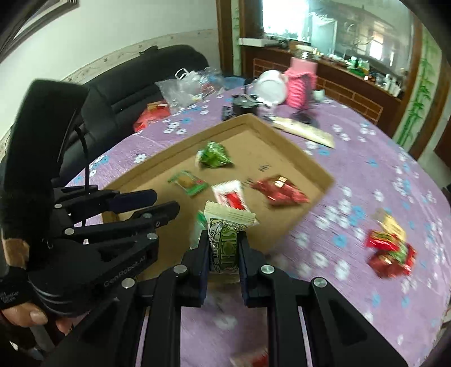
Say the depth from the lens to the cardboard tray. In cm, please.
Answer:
28.9 cm
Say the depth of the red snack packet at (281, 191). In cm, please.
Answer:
20.4 cm
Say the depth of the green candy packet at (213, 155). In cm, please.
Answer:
25.6 cm
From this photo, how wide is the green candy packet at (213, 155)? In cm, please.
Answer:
4.8 cm
